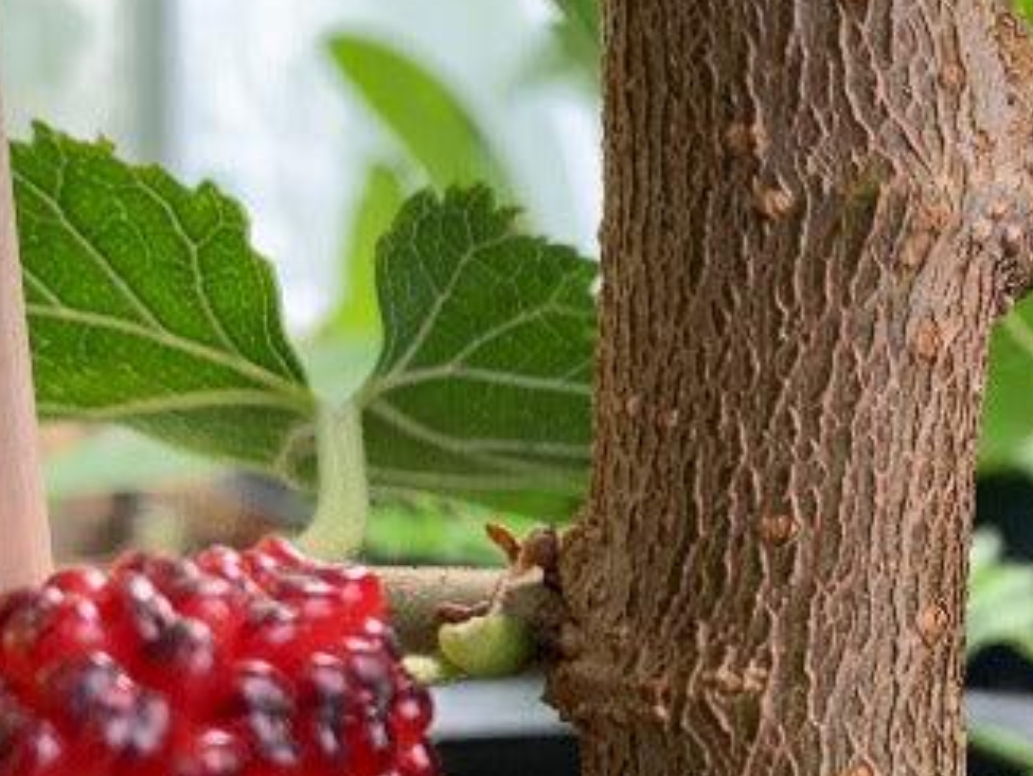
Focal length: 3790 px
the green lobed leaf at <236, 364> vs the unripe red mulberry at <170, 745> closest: The unripe red mulberry.
